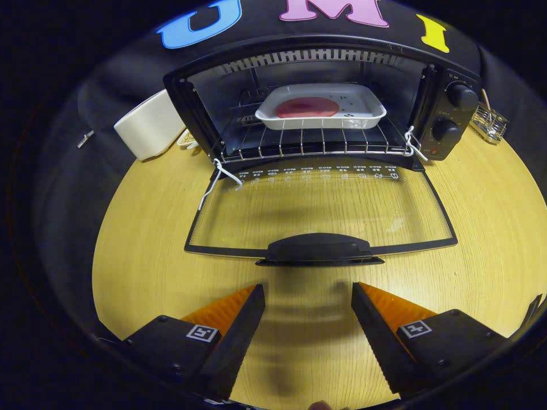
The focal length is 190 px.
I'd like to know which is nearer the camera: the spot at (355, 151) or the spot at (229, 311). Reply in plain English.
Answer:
Comparing the spot at (355, 151) and the spot at (229, 311), the smaller distance from the camera belongs to the spot at (229, 311).
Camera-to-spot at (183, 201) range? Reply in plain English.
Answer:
Measured from the camera, the spot at (183, 201) is 26.8 centimetres away.
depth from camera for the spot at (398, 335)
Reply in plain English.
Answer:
Measured from the camera, the spot at (398, 335) is 5.1 centimetres away.
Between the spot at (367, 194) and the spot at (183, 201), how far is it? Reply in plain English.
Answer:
The vector from the spot at (183, 201) to the spot at (367, 194) has a length of 25.9 centimetres.
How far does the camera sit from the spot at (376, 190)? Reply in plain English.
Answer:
The depth of the spot at (376, 190) is 19.3 centimetres.
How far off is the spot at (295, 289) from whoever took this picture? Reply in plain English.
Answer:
The distance between the lens and the spot at (295, 289) is 16.4 centimetres.
